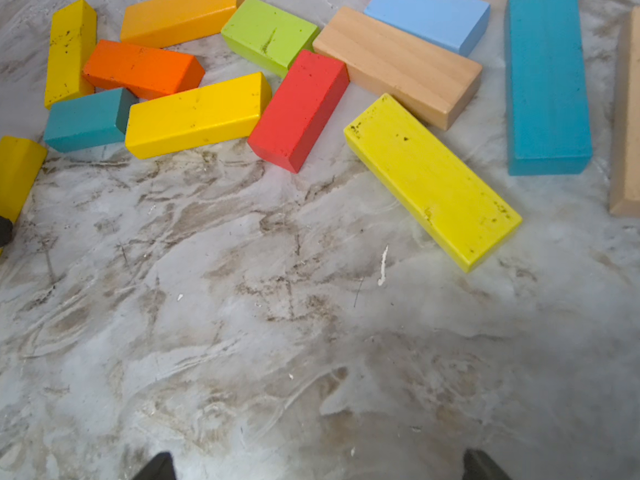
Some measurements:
Tell me how long the long yellow block @ (432, 181) is, end to end. In inches, please.
3.5 in.

Hey, how wide's the long yellow block @ (432, 181)? In inches, please.
1.2 in.

